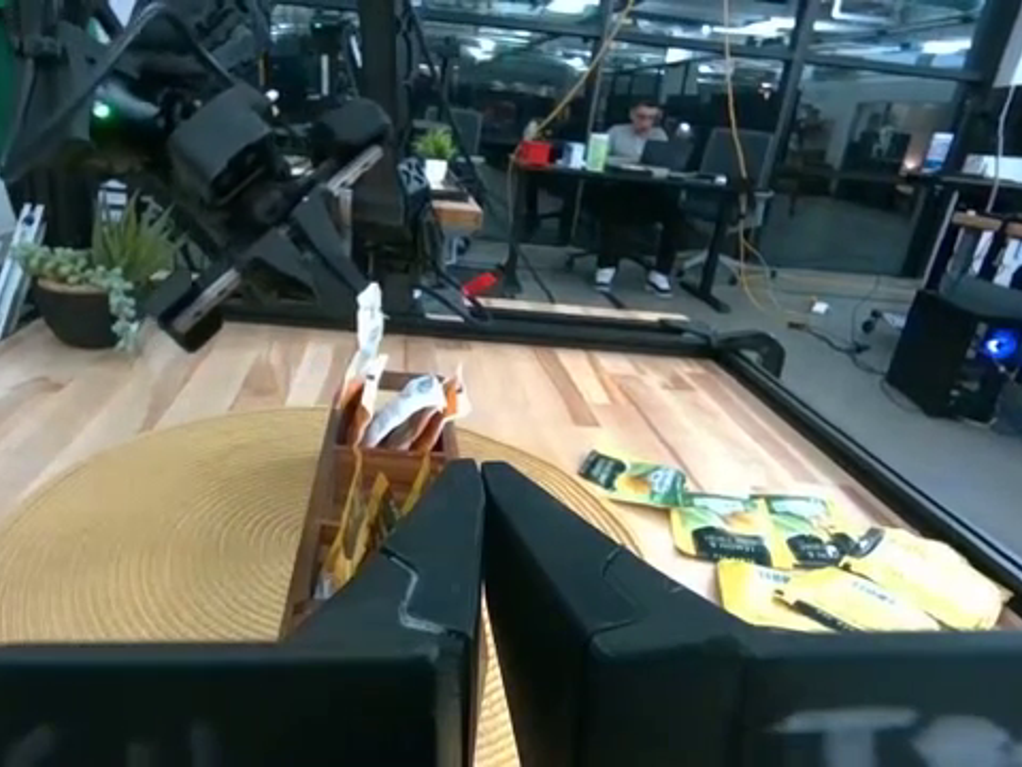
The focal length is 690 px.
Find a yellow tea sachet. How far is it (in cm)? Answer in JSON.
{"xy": [720, 523], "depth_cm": 44.5}
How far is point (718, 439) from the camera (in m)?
0.58
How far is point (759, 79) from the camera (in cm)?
425.0
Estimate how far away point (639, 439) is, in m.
0.57
